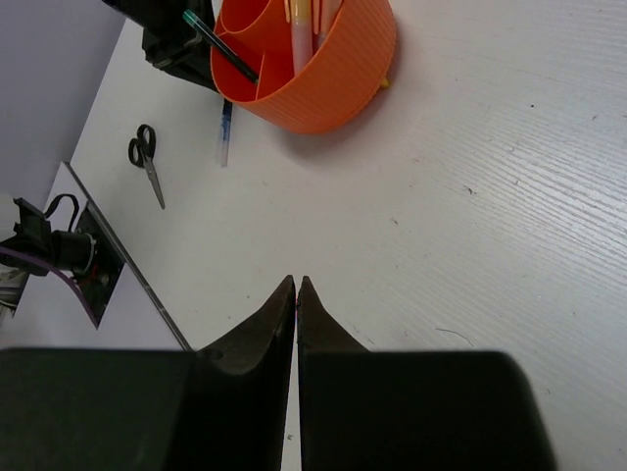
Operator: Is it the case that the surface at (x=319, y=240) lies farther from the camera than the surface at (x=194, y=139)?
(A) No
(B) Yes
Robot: (A)
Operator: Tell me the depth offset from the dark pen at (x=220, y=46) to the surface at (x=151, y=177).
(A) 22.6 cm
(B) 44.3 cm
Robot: (A)
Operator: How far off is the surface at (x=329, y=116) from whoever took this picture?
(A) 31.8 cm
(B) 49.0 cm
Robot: (A)
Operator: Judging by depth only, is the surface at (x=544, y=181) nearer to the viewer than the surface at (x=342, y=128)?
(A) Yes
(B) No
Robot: (A)
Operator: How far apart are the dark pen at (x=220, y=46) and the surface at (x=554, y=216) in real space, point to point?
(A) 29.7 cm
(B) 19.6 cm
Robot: (A)
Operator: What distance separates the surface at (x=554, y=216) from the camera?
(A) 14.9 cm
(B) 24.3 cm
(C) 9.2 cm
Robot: (B)
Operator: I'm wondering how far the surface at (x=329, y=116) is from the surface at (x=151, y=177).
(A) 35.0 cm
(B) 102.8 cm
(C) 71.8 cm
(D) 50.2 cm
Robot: (A)
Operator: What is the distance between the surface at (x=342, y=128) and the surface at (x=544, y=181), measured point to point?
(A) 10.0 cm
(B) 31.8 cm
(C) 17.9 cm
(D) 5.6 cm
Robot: (C)
